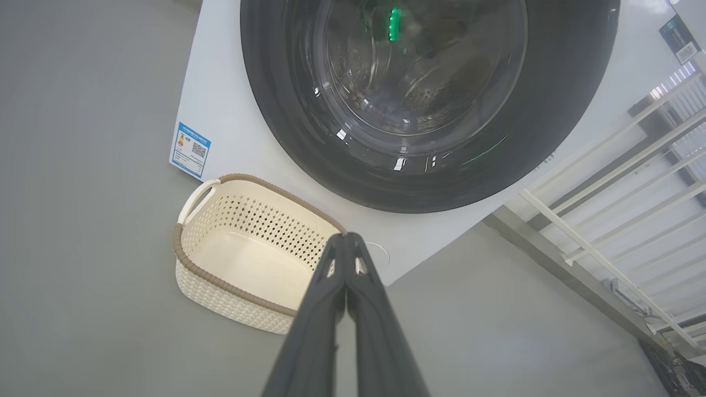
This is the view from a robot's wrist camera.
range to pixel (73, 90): 52.2 centimetres
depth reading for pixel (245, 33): 35.0 centimetres
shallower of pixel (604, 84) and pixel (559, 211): pixel (604, 84)
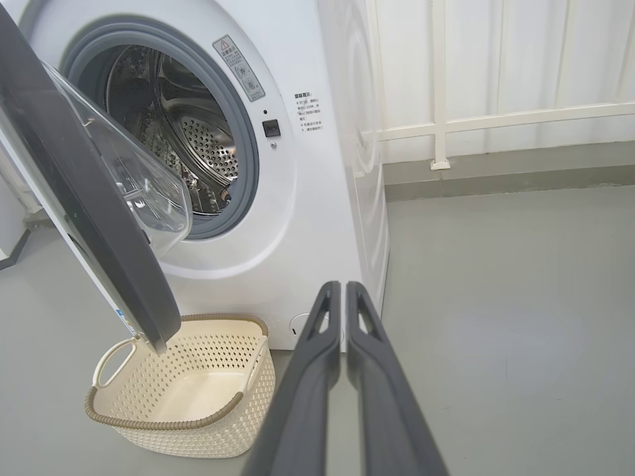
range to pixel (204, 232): 55.5 centimetres
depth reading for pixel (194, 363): 65.8 centimetres
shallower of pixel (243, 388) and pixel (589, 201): pixel (243, 388)
